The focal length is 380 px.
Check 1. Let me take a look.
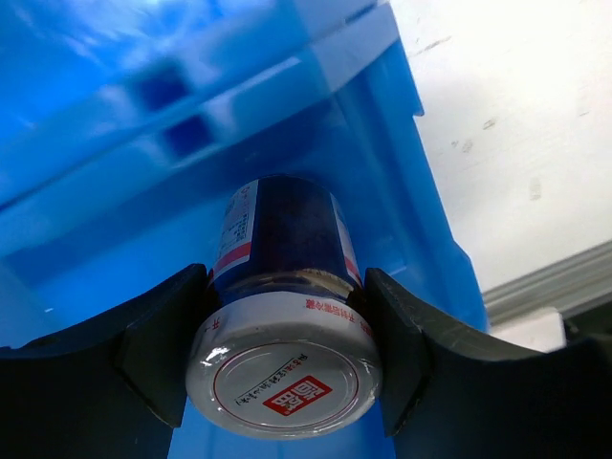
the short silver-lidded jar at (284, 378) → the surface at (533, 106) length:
19.2 cm
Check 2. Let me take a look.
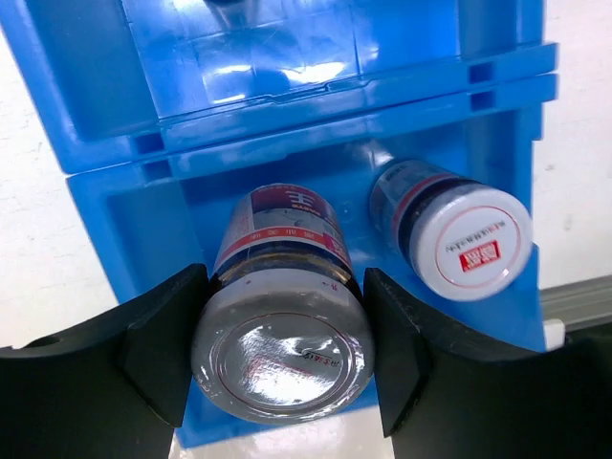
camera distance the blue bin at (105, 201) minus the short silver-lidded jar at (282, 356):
4.7 cm
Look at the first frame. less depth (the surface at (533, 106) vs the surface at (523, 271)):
the surface at (533, 106)
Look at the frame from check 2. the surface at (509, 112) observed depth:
21.5 cm
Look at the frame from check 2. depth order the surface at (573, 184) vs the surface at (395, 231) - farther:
the surface at (573, 184)
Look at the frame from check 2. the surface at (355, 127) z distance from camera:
15.0 cm
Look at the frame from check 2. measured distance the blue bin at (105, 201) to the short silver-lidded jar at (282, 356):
10.1 cm
